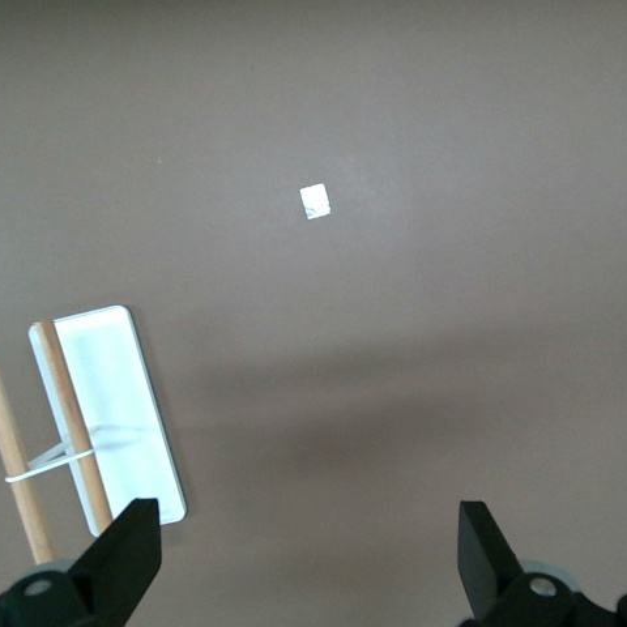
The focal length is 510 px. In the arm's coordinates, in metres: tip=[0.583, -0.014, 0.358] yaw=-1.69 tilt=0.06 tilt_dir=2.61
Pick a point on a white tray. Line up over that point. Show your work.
White tray: at (99, 342)
Spot straight below the gripper: (342, 328)
Offset right in the image ≈ -0.256 m
Offset up in the image ≈ -0.008 m
Image right, in the arm's axes = (cos(yaw), sin(yaw)) = (cos(-1.69), sin(-1.69)) = (-0.119, -0.993)
Image up, in the arm's axes = (-sin(yaw), cos(yaw)) = (0.993, -0.119)
Move = offset right × image right + offset up × image up = -0.256 × (-0.119, -0.993) + (-0.008) × (0.993, -0.119) = (0.023, 0.255) m
Target = tip + move = (0.583, -0.014) + (0.023, 0.255) = (0.606, 0.241) m
Length of the move = √(0.023² + 0.255²) = 0.256 m
Lined up before the move (within 0.02 m)? 0.256 ≥ 0.02, so no
